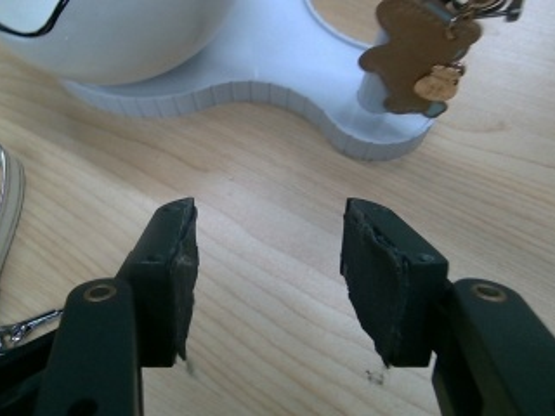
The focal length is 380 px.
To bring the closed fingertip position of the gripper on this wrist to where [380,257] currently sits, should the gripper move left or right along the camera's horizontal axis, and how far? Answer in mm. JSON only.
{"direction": "right", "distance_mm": 24}

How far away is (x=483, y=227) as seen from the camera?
18.2 cm

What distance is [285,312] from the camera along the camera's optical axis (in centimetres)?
16.6

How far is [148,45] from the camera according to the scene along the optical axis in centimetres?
14.4

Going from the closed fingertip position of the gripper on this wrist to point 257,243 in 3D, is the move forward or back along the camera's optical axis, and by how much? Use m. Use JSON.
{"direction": "forward", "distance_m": 0.065}

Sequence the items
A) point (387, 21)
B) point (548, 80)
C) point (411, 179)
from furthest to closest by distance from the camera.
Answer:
point (548, 80) → point (411, 179) → point (387, 21)

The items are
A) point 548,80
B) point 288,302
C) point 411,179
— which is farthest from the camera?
point 548,80

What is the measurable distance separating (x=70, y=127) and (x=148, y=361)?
0.172 meters

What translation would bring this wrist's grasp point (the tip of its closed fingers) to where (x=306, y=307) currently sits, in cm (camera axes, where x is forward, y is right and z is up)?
(5.5, 1.5, -3.7)

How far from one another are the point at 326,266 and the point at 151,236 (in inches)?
4.26

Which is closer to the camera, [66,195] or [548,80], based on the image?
[66,195]

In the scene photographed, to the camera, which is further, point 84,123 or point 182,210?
point 84,123

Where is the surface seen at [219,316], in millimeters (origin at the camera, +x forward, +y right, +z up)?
(165, -26, -48)

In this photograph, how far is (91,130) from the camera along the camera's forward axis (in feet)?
0.653

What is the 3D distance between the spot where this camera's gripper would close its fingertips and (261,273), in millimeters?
64

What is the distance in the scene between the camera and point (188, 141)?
197mm

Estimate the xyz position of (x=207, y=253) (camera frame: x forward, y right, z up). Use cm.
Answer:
(17.5, -3.3, -2.2)

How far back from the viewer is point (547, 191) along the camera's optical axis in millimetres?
189

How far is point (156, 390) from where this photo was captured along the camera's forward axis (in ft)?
0.504

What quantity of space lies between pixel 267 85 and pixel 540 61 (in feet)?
0.486

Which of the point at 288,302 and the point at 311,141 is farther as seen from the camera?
the point at 311,141

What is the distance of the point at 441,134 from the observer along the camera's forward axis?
0.200 m

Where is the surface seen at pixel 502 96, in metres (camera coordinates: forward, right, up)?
(0.209, 0.117, 0.059)

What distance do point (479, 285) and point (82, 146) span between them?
194 mm

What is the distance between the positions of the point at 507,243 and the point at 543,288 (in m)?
0.023

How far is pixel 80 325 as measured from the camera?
0.189 feet
